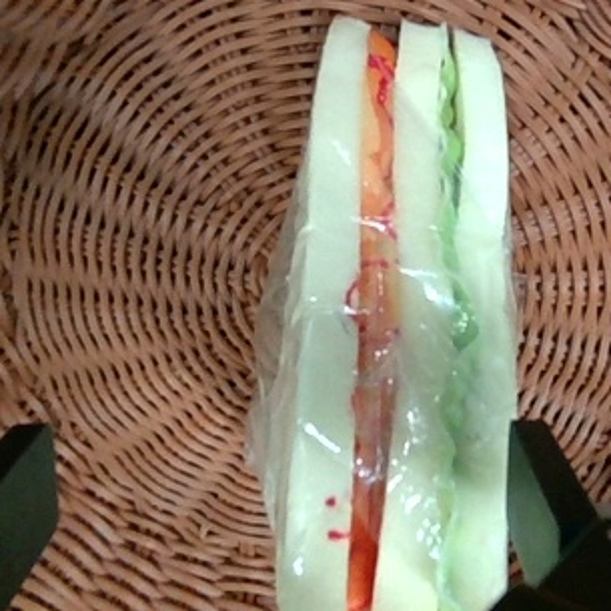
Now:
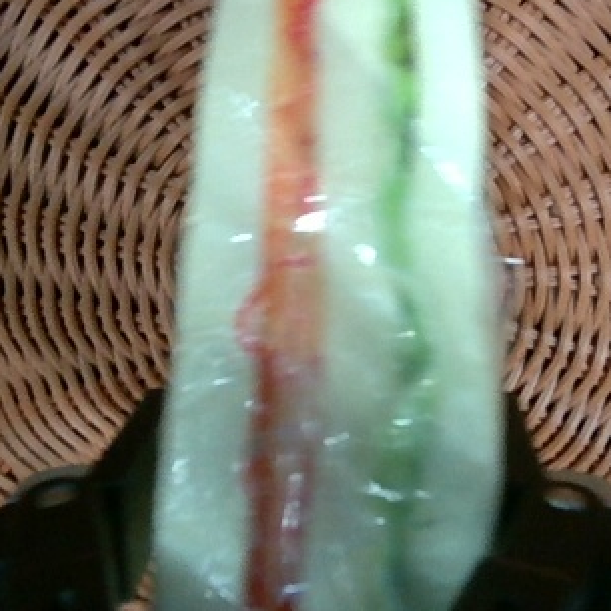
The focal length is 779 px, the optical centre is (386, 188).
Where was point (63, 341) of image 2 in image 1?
[129, 336]
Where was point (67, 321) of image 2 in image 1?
[132, 321]
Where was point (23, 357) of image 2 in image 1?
[97, 349]
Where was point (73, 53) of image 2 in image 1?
[139, 116]
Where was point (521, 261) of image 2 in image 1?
hidden
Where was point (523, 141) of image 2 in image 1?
hidden
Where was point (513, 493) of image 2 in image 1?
on the gripper
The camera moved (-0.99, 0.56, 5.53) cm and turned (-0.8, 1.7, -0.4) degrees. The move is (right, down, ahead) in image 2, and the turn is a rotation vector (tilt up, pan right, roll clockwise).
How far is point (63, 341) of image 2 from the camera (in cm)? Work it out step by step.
Same point in image 1: (129, 336)
Lens distortion: small
Corrected for the turn = (129, 336) rotated by (0.8, -1.7, 0.4) degrees = (103, 324)
Parallax in x = 103 − 63 = 40 px
Pixels from centre = 103 − 386 = -283 px
Depth = (focal length × move right − pixels from centre × move ahead) / parallax = (779 × (-0.99) − (-283) × 5.53) / 40 = (-771.21 − (-1564.99)) / 40 = 793.78 / 40 = 19.8 cm
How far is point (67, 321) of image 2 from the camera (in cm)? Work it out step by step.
Same point in image 1: (132, 321)
Lens distortion: small
Corrected for the turn = (132, 321) rotated by (0.8, -1.7, 0.4) degrees = (106, 309)
Parallax in x = 106 − 67 = 39 px
Pixels from centre = 106 − 386 = -280 px
Depth = (focal length × move right − pixels from centre × move ahead) / parallax = (779 × (-0.99) − (-280) × 5.53) / 39 = (-771.21 − (-1548.4)) / 39 = 777.19 / 39 = 19.9 cm
